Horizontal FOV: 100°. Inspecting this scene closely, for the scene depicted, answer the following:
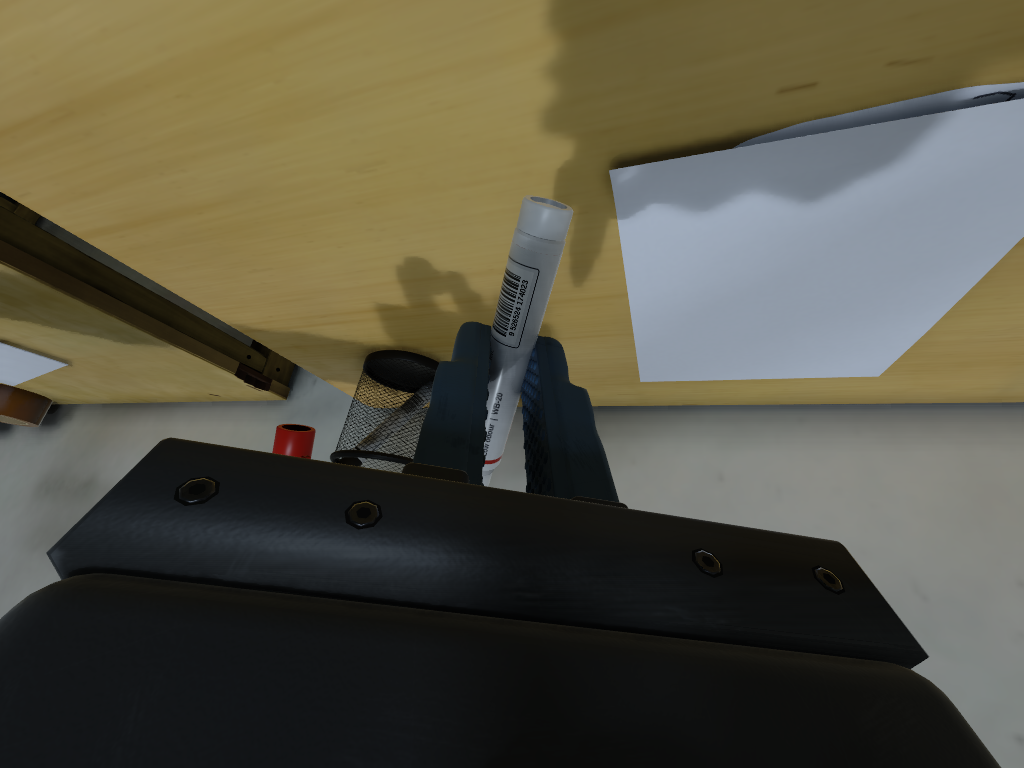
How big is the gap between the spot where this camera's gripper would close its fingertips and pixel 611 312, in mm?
154

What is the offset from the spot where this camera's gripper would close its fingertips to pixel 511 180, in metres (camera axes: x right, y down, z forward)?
(0.002, -0.083, 0.044)

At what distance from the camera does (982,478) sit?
331 mm

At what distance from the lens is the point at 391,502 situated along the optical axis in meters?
0.060

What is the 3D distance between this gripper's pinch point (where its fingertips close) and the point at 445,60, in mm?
106

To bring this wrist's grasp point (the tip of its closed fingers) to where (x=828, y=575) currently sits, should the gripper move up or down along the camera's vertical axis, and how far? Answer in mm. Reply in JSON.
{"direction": "down", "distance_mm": 41}

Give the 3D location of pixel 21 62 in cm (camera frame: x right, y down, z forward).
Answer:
(-19.6, -12.8, 17.1)

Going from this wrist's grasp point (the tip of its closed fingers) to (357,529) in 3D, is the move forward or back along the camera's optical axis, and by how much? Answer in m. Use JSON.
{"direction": "back", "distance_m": 0.097}

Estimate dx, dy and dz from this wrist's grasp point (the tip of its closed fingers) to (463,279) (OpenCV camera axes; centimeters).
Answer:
(-2.9, -5.5, 11.8)

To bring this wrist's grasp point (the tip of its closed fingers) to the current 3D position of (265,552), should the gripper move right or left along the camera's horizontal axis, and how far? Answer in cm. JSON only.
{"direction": "left", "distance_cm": 2.7}

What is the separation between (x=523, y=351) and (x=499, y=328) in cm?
1.1

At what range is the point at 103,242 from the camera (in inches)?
10.97

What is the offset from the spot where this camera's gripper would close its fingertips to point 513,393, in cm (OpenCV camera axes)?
(0.2, 1.4, -0.5)

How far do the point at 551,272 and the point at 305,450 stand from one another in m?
0.141

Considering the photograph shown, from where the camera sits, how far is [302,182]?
212 millimetres

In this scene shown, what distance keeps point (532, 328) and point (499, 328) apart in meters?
0.010

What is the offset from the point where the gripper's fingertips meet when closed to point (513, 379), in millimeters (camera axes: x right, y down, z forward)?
(2, 9, -9)

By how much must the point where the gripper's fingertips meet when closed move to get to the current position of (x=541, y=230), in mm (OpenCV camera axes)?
(10, -31, -36)

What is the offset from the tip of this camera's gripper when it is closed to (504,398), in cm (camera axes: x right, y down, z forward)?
(-0.1, 1.6, -0.6)

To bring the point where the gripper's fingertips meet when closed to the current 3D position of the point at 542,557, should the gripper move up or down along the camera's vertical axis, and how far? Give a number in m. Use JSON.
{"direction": "down", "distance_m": 0.034}
